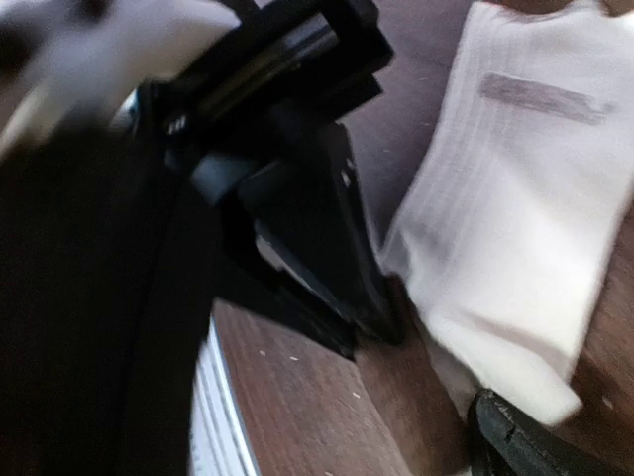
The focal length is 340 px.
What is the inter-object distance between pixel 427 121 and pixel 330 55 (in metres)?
0.072

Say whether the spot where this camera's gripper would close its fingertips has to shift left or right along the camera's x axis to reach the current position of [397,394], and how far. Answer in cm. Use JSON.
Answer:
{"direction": "right", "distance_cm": 2.3}

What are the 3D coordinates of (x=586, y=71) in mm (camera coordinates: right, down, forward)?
(84, -52, 75)

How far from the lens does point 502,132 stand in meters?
0.099

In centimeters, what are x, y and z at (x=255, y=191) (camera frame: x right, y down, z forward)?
(-1.4, -0.9, 6.8)

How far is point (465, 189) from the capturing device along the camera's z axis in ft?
0.355

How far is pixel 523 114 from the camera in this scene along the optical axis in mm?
93

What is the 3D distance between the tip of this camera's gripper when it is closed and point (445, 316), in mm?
51

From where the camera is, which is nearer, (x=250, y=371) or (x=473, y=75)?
(x=473, y=75)

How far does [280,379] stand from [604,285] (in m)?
0.160

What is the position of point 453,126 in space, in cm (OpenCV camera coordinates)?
(4.9, -4.1, 11.4)

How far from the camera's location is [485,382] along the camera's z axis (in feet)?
0.298

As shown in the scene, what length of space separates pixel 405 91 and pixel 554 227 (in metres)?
0.086

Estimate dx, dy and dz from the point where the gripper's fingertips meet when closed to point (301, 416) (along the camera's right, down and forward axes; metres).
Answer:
(-0.012, 0.039, 0.065)

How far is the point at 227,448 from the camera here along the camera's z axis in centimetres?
21.5

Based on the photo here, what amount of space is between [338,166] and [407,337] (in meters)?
0.069

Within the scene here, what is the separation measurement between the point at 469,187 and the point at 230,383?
0.204 metres

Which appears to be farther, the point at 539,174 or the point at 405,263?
the point at 405,263

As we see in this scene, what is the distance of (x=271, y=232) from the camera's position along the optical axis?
7.4cm

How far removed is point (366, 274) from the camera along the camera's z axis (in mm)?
88

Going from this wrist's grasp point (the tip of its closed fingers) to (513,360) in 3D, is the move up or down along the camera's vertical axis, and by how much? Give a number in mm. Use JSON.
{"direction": "up", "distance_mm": 17}

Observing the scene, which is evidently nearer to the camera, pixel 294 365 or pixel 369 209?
pixel 369 209

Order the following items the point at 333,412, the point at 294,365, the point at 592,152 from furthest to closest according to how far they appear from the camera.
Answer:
the point at 294,365, the point at 333,412, the point at 592,152

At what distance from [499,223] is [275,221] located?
7.1 centimetres

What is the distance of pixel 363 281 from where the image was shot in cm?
8.7

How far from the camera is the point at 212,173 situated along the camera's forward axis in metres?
0.066

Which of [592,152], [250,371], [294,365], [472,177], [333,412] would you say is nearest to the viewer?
[592,152]
